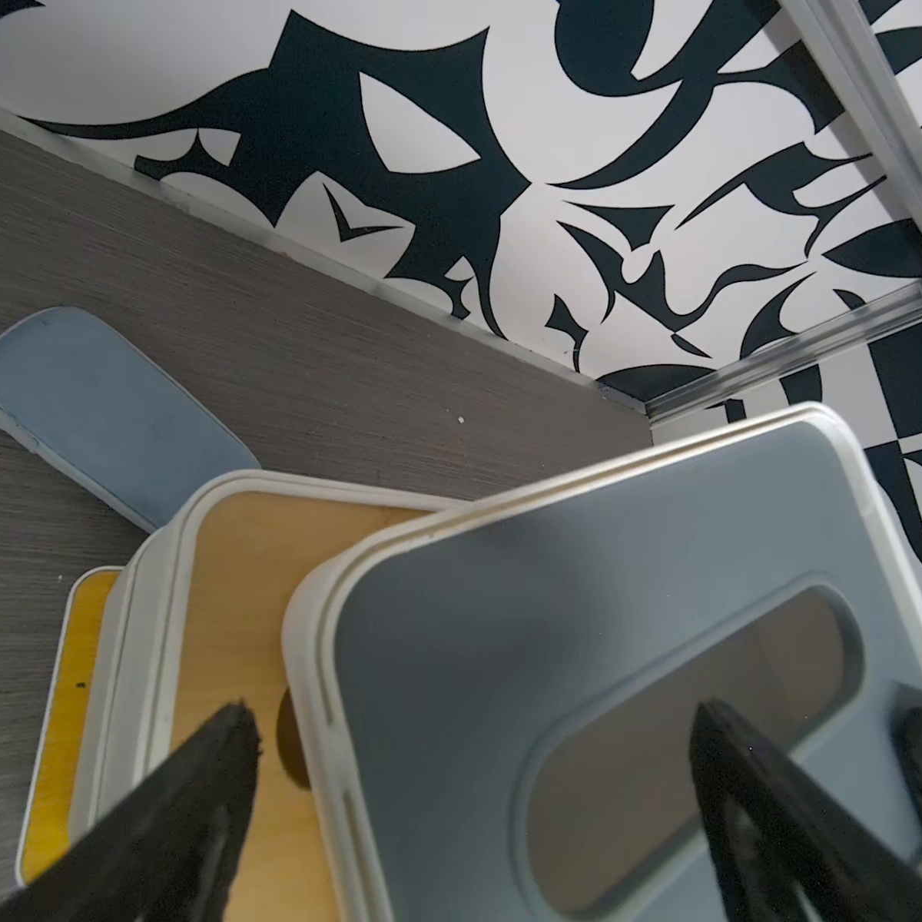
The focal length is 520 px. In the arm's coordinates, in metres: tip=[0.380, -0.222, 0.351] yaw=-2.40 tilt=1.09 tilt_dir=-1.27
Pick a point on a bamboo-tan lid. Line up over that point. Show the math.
Bamboo-tan lid: at (233, 608)
Where the gripper would land: (133, 722)
Error right in the picture: about -0.028 m (measured in the arm's xy plane; from this camera angle, the point appears right of the landing spot)
Error up in the picture: about 0.027 m
Picture right, in the arm's axes = (cos(yaw), sin(yaw)) = (cos(-2.40), sin(-2.40)) = (-0.737, -0.675)
Picture up, in the arm's axes = (-sin(yaw), cos(yaw)) = (0.675, -0.737)
Move = error right * picture right + error up * picture up = -0.028 * (-0.737, -0.675) + 0.027 * (0.675, -0.737) = (0.039, -0.001) m
Goal = tip + move = (0.380, -0.222) + (0.039, -0.001) = (0.419, -0.223) m
Length of the move = sqrt(0.039^2 + (-0.001)^2) = 0.039 m
Lined up before moving (within 0.02 m)? 0.039 >= 0.02, so no
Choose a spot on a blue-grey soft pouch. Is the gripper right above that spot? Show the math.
Blue-grey soft pouch: at (104, 416)
Where the gripper would land: (133, 722)
Error right in the picture: about -0.064 m
Error up in the picture: about 0.166 m
Picture right, in the arm's axes = (cos(yaw), sin(yaw)) = (cos(-2.40), sin(-2.40)) = (-0.737, -0.675)
Picture up, in the arm's axes = (-sin(yaw), cos(yaw)) = (0.675, -0.737)
Move = error right * picture right + error up * picture up = -0.064 * (-0.737, -0.675) + 0.166 * (0.675, -0.737) = (0.159, -0.079) m
Goal = tip + move = (0.380, -0.222) + (0.159, -0.079) = (0.539, -0.301) m
Length of the move = sqrt(0.159^2 + (-0.079)^2) = 0.178 m
Lined up (within 0.02 m)? 0.178 >= 0.02, so no
